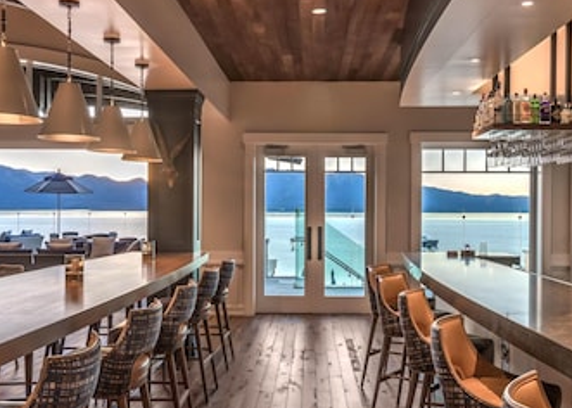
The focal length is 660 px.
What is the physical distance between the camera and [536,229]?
8410 mm

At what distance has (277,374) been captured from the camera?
5.67 metres

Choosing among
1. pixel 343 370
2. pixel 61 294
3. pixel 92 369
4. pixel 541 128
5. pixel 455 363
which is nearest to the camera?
pixel 92 369

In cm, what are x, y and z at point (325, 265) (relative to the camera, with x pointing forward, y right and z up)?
(880, 54, -82)

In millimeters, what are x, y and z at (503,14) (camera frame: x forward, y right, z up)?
(3986, 1330, 1152)

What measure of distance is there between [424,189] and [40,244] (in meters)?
9.68

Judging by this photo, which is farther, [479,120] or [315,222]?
[315,222]

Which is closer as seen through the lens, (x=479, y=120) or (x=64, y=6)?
(x=64, y=6)

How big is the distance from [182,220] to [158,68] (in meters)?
1.74

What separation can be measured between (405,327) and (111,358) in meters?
1.46

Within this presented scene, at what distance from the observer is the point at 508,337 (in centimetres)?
264

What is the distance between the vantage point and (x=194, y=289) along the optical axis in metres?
4.22

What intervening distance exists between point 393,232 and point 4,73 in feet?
19.0

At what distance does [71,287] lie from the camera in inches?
155

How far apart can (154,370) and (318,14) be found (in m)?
3.35

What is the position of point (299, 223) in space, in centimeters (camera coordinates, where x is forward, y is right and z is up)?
(886, 20, -27)

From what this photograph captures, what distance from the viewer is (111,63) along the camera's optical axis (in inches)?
220

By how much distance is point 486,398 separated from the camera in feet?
8.15

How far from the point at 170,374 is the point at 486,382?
1.89m

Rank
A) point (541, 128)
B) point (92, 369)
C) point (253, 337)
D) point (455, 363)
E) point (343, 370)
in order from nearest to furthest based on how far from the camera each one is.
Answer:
1. point (92, 369)
2. point (455, 363)
3. point (541, 128)
4. point (343, 370)
5. point (253, 337)

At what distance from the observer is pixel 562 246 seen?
8261 millimetres

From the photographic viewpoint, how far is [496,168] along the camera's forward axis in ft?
28.8

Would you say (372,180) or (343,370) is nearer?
(343,370)
